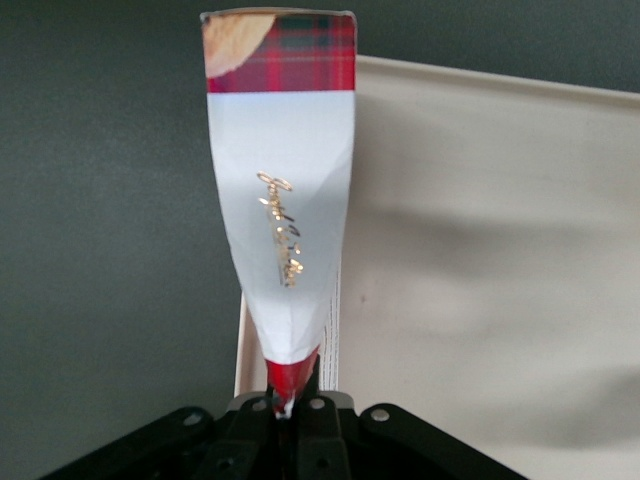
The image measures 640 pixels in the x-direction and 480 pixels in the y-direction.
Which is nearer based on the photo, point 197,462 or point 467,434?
point 197,462

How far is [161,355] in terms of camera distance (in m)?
0.23

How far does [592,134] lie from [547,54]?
53mm

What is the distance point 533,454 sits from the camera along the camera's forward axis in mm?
253

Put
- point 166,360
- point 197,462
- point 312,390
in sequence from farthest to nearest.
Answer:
point 166,360 > point 312,390 > point 197,462

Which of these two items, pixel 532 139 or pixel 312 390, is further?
pixel 532 139

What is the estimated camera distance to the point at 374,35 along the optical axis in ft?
0.70

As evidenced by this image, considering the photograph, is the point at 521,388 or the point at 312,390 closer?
the point at 312,390

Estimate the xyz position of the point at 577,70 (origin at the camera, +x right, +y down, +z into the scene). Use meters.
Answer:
(0.146, -0.100, 0.221)

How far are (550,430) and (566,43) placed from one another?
0.24 meters

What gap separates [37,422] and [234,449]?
219 mm

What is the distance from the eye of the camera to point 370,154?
0.719 ft

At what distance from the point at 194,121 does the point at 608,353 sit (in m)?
0.29

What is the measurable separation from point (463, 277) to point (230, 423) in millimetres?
167

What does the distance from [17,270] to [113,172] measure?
8.0 centimetres

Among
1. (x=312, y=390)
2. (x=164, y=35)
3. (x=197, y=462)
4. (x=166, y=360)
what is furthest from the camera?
(x=166, y=360)

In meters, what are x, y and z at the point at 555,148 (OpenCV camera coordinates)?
(0.136, -0.056, 0.224)

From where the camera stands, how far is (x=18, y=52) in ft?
0.66

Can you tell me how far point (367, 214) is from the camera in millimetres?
224

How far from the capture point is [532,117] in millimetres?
221

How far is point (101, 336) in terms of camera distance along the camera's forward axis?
228mm

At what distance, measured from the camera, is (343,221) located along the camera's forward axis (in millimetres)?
111

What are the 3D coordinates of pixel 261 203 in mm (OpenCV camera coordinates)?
(-17, -11, 106)
